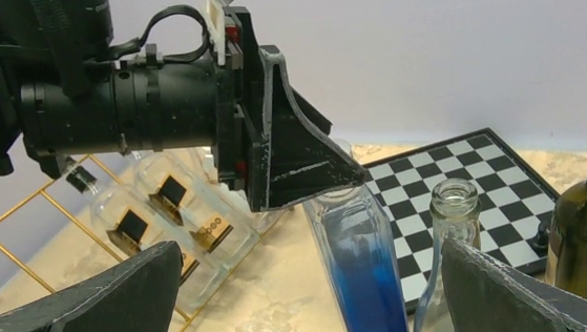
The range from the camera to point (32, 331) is 7.7 centimeters.
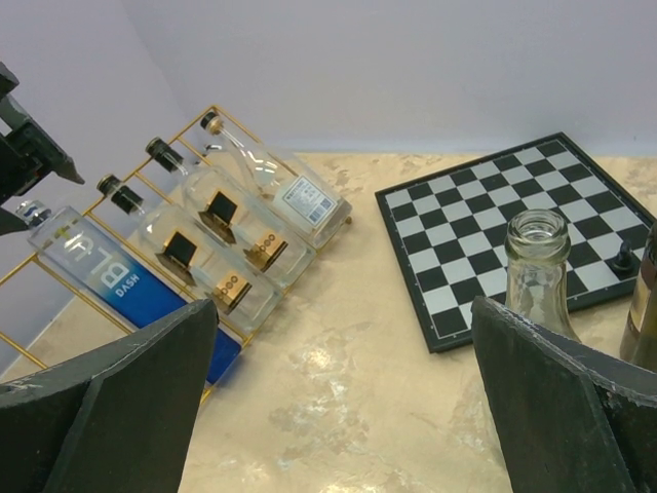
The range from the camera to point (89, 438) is 7.9 centimeters.
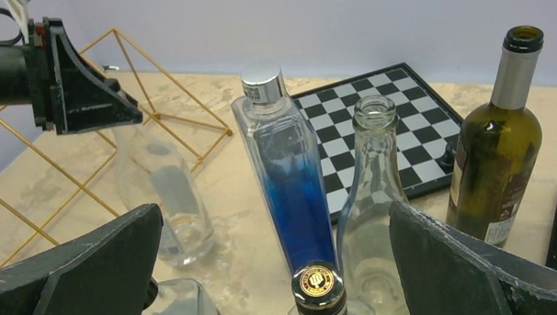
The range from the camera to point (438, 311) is 10.1 centimeters.
